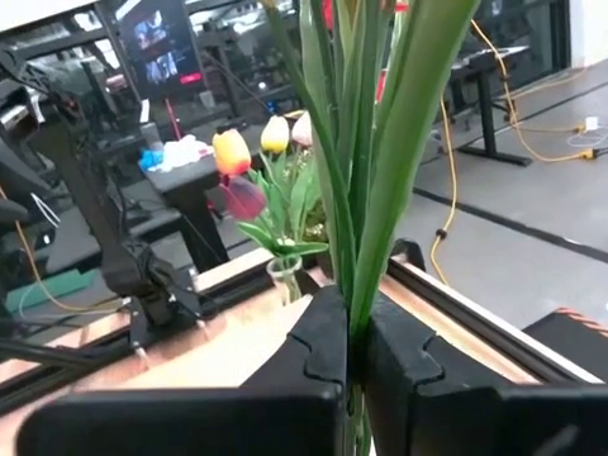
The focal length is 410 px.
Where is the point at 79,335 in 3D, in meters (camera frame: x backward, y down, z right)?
(-0.812, 0.210, -0.440)

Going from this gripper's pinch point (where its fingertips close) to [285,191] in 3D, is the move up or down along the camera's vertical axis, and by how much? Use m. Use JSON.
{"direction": "up", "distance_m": 0.064}

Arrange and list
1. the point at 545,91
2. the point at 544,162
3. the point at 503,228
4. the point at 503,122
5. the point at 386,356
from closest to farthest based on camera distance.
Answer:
the point at 386,356
the point at 503,228
the point at 544,162
the point at 503,122
the point at 545,91

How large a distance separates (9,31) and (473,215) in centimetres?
333.9

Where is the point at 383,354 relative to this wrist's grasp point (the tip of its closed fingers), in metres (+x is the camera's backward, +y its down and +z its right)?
(0.035, 0.004, 0.000)

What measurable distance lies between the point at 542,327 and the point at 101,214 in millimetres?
1633

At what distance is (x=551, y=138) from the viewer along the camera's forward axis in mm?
3202

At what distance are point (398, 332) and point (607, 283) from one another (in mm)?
2065

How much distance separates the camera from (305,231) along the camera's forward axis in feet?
1.724

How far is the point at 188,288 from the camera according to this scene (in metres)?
0.784

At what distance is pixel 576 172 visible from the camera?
2591mm

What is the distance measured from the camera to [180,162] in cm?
128.9

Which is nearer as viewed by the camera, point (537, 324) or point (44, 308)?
point (537, 324)

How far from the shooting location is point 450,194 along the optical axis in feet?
9.393

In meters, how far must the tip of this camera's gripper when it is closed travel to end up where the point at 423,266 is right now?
0.617

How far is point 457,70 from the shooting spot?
2.607m

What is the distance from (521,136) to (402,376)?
3912 millimetres

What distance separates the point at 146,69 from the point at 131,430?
153.9 cm

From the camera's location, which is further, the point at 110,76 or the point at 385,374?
the point at 110,76

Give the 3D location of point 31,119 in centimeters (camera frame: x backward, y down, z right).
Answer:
(-41.2, -10.7, -27.0)

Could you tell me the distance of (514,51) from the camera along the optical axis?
2.659 m

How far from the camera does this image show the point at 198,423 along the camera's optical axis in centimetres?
3.5

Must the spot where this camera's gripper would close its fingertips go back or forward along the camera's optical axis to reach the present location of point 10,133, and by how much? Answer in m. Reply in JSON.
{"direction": "forward", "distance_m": 0.278}

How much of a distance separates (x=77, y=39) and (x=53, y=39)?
15.4cm

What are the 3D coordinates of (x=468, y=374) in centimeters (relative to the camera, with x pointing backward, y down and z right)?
(-6.0, 2.2, 2.5)

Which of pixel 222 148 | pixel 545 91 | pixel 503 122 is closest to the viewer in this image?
pixel 222 148
